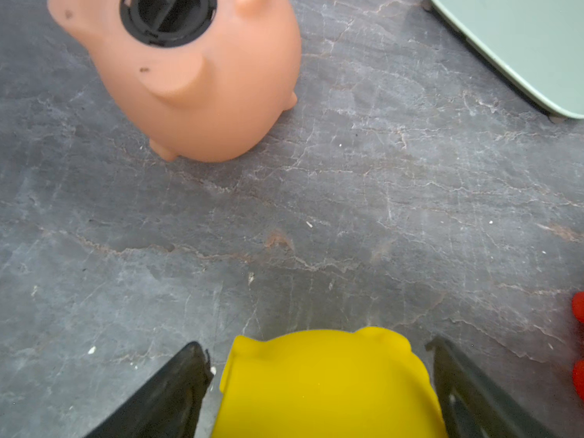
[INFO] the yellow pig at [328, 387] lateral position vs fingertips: 0.3 cm to the right
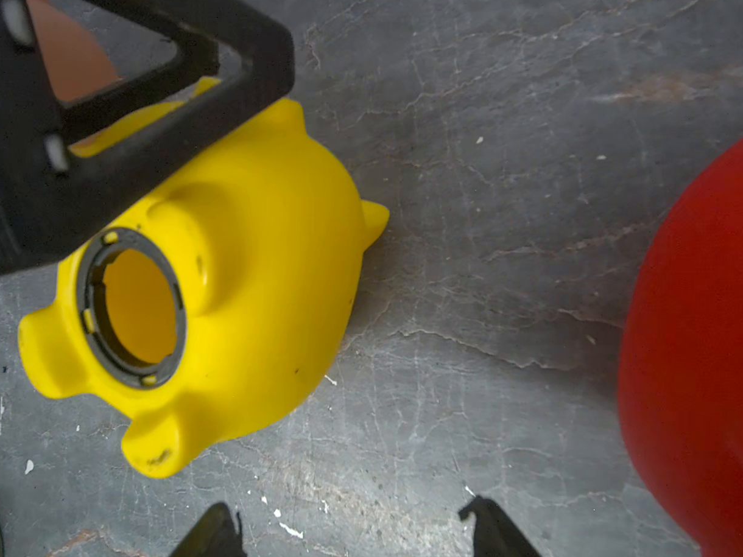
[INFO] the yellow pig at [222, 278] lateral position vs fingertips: 3.3 cm to the left
